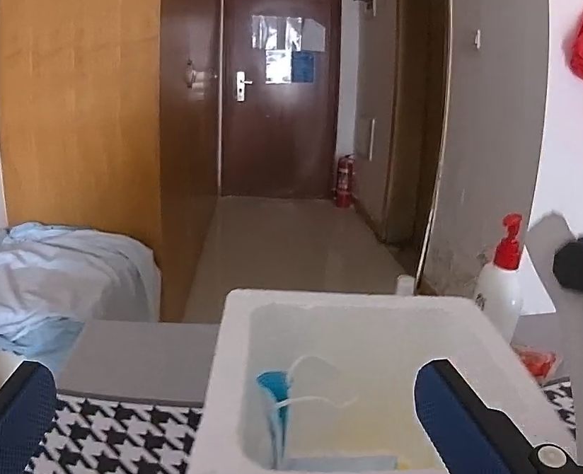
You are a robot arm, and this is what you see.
Between the surface at [7, 458] and the surface at [460, 3], which is nearer the lens?
surface at [7, 458]
Let me know the depth of the surface at [442, 8]. (Unit: m) Just the number.
2.06
If I'm looking through this camera, how far away is the surface at [32, 86], in m? Just the number.
1.17
